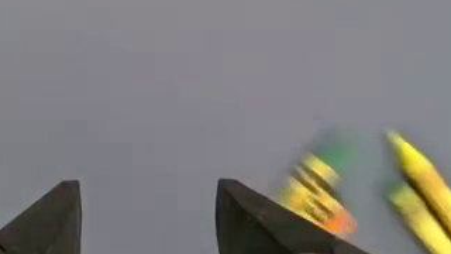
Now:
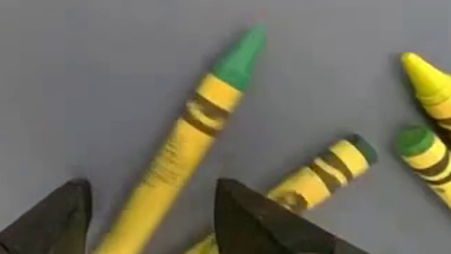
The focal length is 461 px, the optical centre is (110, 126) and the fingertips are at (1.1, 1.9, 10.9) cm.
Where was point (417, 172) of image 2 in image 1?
[399, 209]
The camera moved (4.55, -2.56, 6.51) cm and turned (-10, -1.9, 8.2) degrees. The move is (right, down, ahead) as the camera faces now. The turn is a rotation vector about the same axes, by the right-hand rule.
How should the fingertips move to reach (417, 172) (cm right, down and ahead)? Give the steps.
Same point in image 1: (399, 209)
Lens distortion: small
Without the rotation = (399, 209) rotated by (10, 1.9, -8.2) degrees = (422, 85)
Parallax in y = 85 - 172 = -87 px
Pixels from centre = 85 - 126 = -41 px
Depth = (focal length × move down - pixels from centre × move ahead) / parallax = (461 × (-2.56) - (-41) × 6.51) / (-87) = (-1180.16 - (-266.91)) / (-87) = -913.25 / (-87) = 10.5 cm
Right of the camera = (x - centre x) × depth / focal length = (417 - 110) × 10.5 / 461 = 7.0 cm
Down from the camera = (y - centre y) × depth / focal length = (172 - 126) × 10.5 / 461 = 1.0 cm
From the fingertips = (right, down, depth) - fingertips = (7.0, 1.0, 10.5) - (1.1, 1.9, 10.9) = (5.9, -0.9, -0.4) cm
If I closed now, would that point be between the fingertips? no
